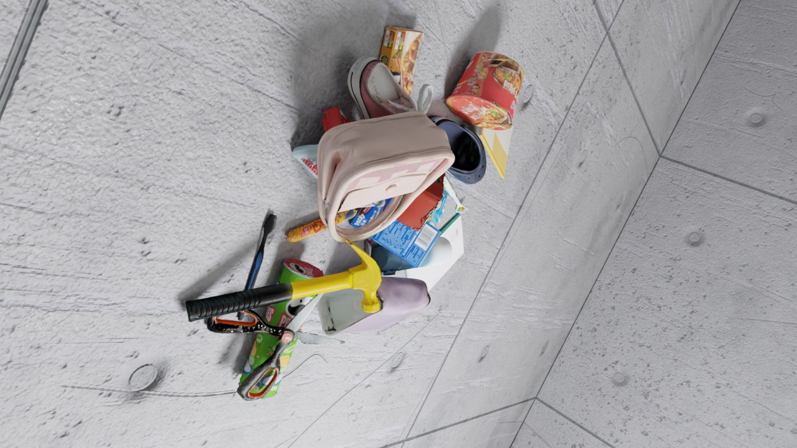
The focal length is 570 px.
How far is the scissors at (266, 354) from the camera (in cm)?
92.0
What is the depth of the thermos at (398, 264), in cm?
120.9
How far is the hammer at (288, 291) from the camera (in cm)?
87.7
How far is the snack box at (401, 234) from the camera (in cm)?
106.9
